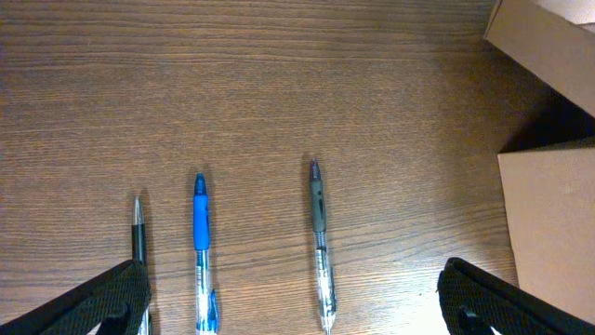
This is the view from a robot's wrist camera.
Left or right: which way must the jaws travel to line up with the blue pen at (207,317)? In the photo, the blue pen at (207,317) is found to the left of the gripper.
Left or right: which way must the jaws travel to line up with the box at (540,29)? In the photo, the box at (540,29) is found to the right of the gripper.
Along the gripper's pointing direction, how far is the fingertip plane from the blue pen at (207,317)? The axial distance from the jaws to the blue pen at (207,317) is 85 millimeters.
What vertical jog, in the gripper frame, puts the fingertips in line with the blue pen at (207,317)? The gripper's vertical error to the blue pen at (207,317), expressed in its own frame, is 131 millimeters down.
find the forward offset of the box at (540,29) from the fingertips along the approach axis The gripper's remaining advance to be level with the box at (540,29) is 153 millimeters.
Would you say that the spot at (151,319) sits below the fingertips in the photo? Yes.
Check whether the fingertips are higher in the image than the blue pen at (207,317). Yes.
